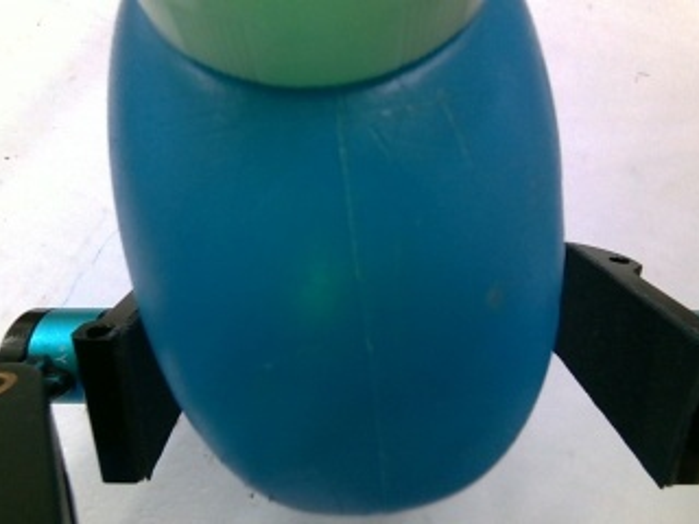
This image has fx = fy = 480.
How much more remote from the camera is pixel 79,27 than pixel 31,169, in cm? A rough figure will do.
4cm.
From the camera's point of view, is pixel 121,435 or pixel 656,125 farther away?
Pixel 656,125.
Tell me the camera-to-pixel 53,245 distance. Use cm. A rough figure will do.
22cm.
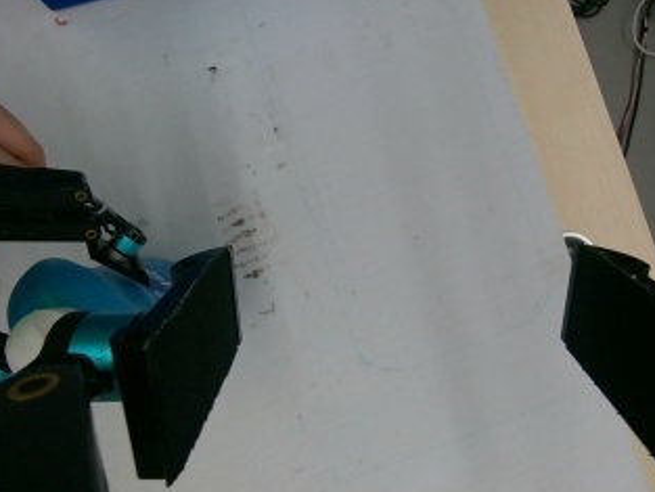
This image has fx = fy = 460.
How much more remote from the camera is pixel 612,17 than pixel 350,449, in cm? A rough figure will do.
72cm.
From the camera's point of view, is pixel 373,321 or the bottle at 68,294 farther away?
Pixel 373,321.
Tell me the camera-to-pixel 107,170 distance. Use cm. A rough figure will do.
40cm.
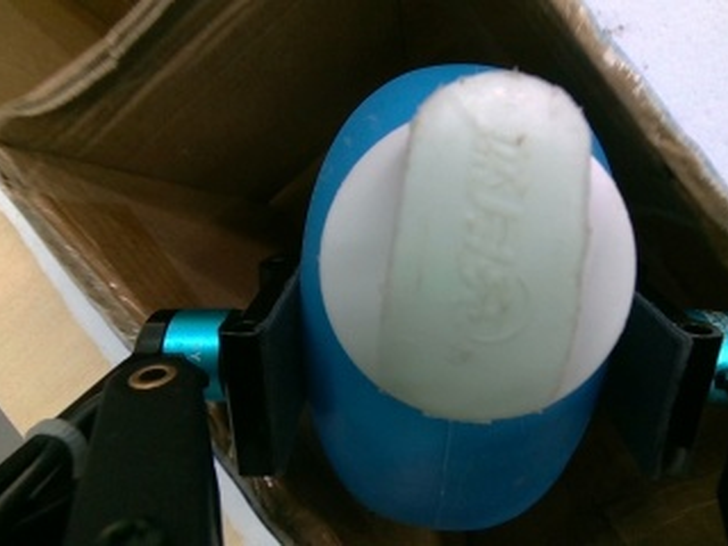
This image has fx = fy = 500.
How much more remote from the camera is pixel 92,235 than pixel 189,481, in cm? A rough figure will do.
4cm.
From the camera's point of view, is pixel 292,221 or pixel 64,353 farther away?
Pixel 64,353.
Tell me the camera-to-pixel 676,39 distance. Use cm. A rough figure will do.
23cm.
